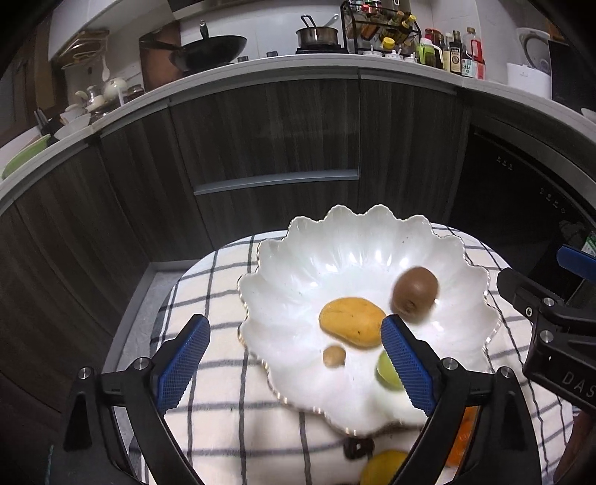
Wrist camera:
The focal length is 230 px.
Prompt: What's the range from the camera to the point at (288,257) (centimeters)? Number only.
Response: 29.5

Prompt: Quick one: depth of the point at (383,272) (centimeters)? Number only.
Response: 30.8

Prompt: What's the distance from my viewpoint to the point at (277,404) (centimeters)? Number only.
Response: 19.4

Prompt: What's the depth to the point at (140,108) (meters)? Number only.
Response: 0.515

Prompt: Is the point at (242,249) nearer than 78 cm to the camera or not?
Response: yep

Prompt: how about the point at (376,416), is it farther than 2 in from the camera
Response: yep

